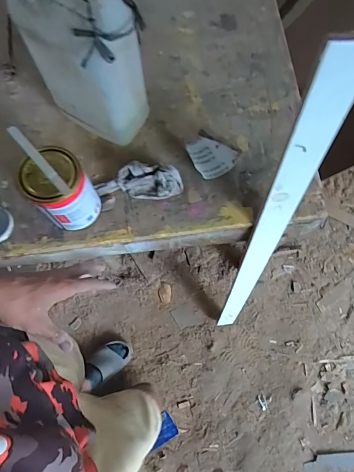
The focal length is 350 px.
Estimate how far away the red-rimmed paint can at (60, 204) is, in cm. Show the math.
Edges: (40, 149), (88, 227)
Real span: about 17.5 cm
Apparent span = sqrt((88 - 40)^2 + (227 - 149)^2) = 92 px
Depth = focal length * real span / apparent span = 350 * 17.5 / 92 = 66.6 cm
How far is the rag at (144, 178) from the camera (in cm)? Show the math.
Edges: (95, 185), (182, 192)
Real span: about 18.5 cm
Apparent span = sqrt((182 - 95)^2 + (192 - 185)^2) = 87 px
Depth = focal length * real span / apparent span = 350 * 18.5 / 87 = 74.4 cm
